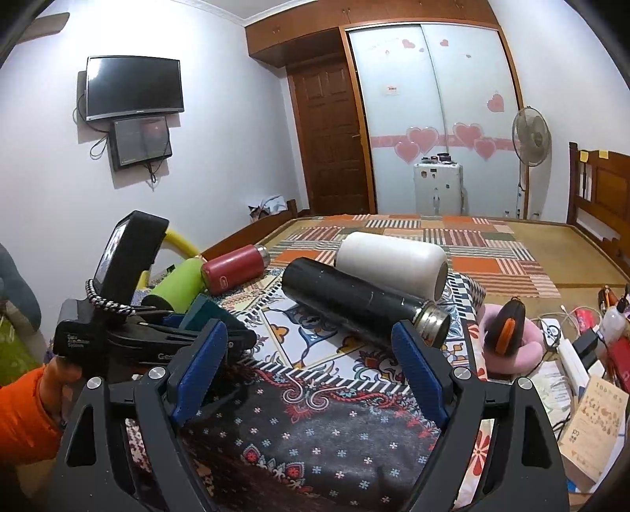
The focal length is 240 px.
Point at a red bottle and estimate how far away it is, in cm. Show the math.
Location: (237, 267)
Opposite edges: (230, 252), (243, 283)
Span in pixels = √((243 − 230)² + (283 − 252)²) = 34 px
Actual span ≈ 5.9 cm
Distance from the camera = focal length × actual span / span in pixels = 240 × 5.9 / 34 = 41.6 cm
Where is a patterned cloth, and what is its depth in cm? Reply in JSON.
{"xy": [482, 249], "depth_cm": 77.2}
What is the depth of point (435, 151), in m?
1.720
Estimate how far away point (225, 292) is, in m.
0.414
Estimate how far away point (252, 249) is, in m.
0.437
